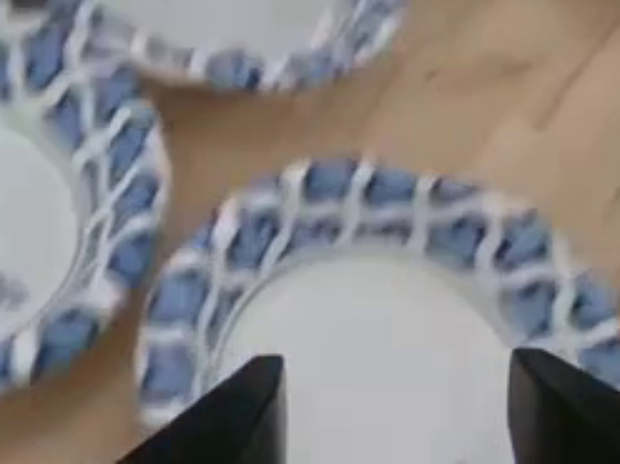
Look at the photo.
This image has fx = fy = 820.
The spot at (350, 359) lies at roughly 33 centimetres from the camera.
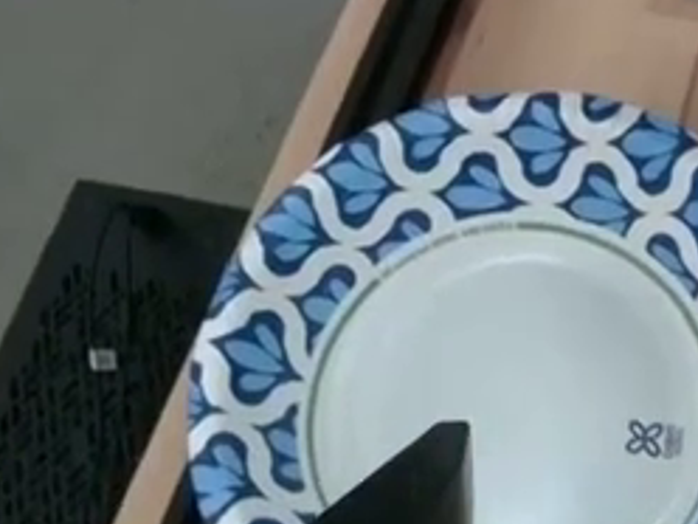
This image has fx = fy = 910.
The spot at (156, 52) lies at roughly 154 centimetres from the camera.
